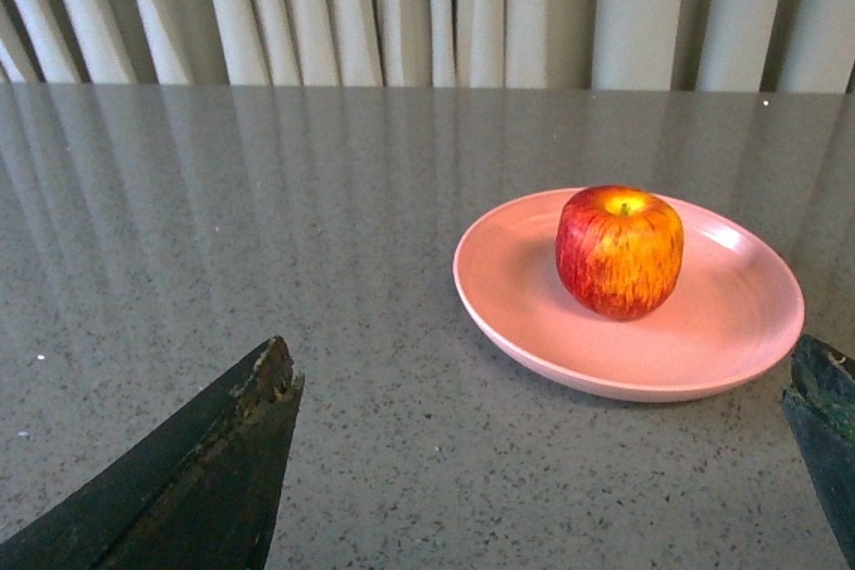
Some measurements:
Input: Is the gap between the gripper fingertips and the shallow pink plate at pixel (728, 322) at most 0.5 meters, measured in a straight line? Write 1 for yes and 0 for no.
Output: 1
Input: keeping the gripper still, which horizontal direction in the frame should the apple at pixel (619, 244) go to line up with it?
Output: left
